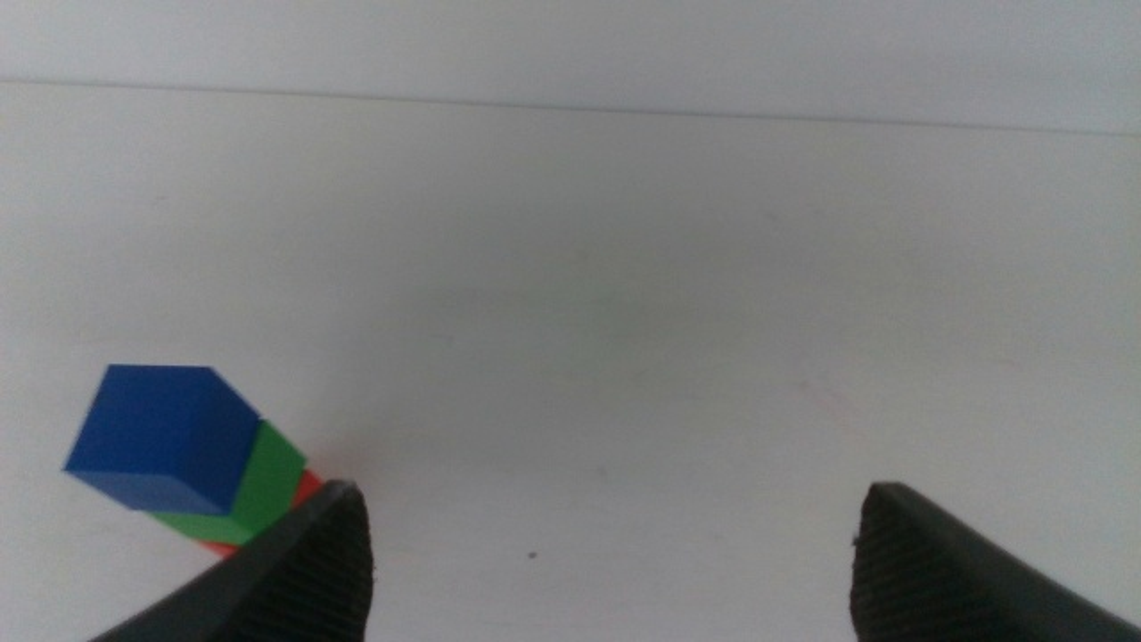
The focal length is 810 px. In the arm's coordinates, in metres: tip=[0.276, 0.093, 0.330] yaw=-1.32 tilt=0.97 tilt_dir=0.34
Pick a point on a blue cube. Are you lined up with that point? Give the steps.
Blue cube: pixel (164, 439)
Where the gripper would land if lowered straight down: below the picture
Gap right in the picture ~ -0.198 m
Gap up in the picture ~ 0.109 m
Picture right, in the arm's axes = (cos(yaw), sin(yaw)) = (cos(-1.32), sin(-1.32)) = (0.248, -0.969)
Picture up, in the arm's axes = (-sin(yaw), cos(yaw)) = (0.969, 0.248)
Move = gap right * picture right + gap up * picture up = -0.198 * (0.248, -0.969) + 0.109 * (0.969, 0.248) = (0.057, 0.219) m
New position = tip + move = (0.276, 0.093) + (0.057, 0.219) = (0.333, 0.312) m
Length of the move = sqrt(0.057**2 + 0.219**2) = 0.226 m
Lined up (within 0.02 m)? 0.226 >= 0.02, so no
